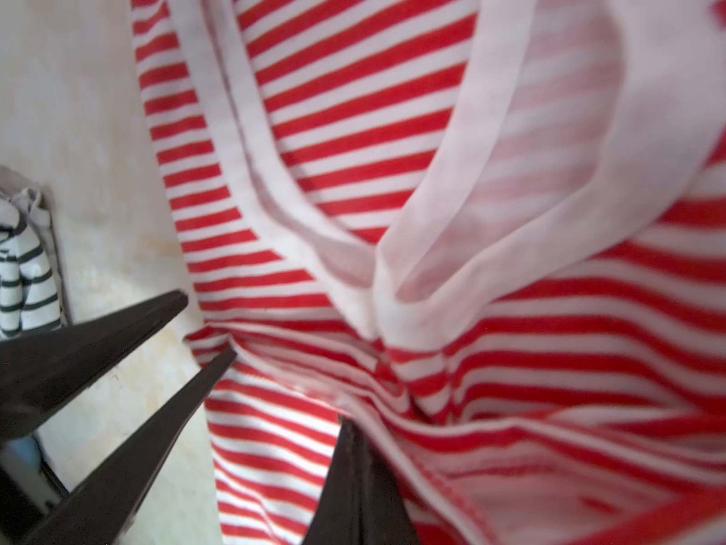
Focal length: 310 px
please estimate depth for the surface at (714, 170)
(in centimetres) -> 5.8 centimetres
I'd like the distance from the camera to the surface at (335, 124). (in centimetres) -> 9.4 centimetres
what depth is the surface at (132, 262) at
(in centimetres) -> 18.2 centimetres
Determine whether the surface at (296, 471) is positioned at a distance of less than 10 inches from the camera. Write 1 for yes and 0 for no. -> 1
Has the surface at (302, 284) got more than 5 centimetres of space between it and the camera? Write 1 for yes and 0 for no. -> 1
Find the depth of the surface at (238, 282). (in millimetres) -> 129 millimetres
